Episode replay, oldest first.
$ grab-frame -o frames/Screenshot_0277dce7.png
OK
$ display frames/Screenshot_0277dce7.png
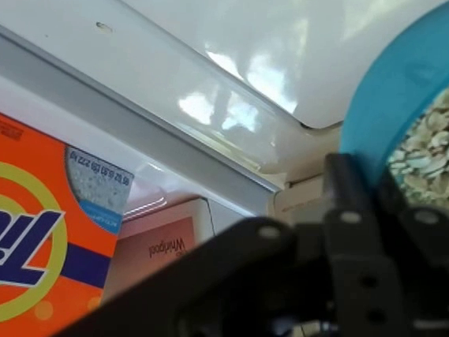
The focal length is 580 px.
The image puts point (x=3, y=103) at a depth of 0.50 meters.
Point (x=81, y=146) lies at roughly 0.54 meters from the camera.
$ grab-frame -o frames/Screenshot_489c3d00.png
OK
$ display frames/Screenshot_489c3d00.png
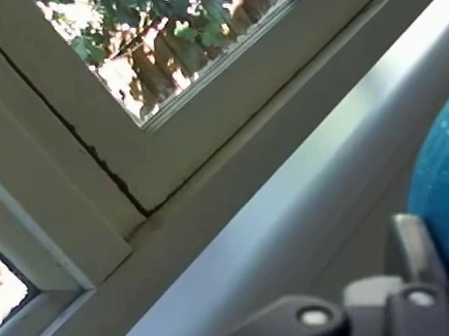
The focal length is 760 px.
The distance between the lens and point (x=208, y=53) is 0.68 meters.
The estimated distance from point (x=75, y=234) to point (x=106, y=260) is 0.03 meters.
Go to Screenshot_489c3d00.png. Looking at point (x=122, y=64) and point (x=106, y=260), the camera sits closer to point (x=106, y=260).
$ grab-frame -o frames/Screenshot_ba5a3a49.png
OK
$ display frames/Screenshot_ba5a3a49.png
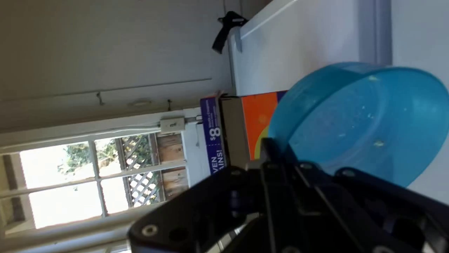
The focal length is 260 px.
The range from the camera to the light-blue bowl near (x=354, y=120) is 0.20 meters.
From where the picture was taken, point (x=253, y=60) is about 0.88 meters away.
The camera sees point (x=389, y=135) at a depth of 0.20 meters.
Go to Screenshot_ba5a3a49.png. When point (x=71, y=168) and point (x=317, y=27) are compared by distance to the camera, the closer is point (x=317, y=27).
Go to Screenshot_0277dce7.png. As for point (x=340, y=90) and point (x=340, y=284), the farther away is point (x=340, y=90).
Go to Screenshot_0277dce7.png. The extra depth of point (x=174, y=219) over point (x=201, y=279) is 0.49 meters.
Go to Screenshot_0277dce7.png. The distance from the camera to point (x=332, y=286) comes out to 0.10 meters.
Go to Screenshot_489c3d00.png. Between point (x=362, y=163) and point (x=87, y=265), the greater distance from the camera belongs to point (x=87, y=265).
